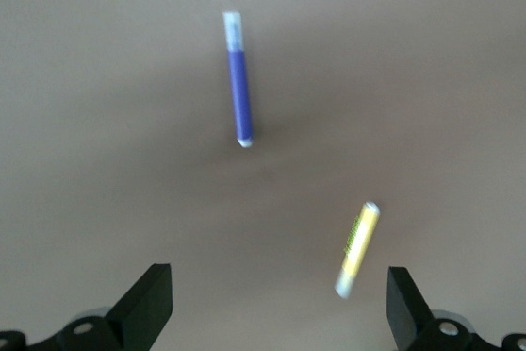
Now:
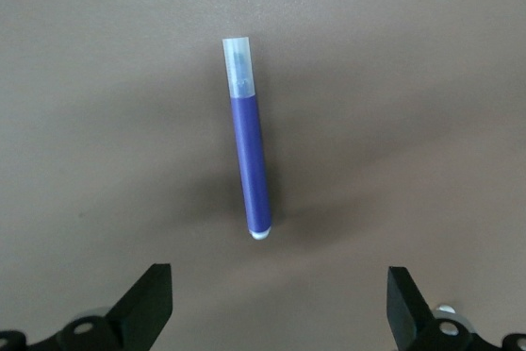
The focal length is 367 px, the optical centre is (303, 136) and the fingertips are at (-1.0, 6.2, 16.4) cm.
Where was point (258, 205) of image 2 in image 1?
[244, 120]
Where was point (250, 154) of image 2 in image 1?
[239, 87]
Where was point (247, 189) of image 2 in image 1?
[237, 108]
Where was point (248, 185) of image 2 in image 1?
[237, 106]
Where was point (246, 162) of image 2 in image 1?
[237, 91]
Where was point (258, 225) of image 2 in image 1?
[244, 132]
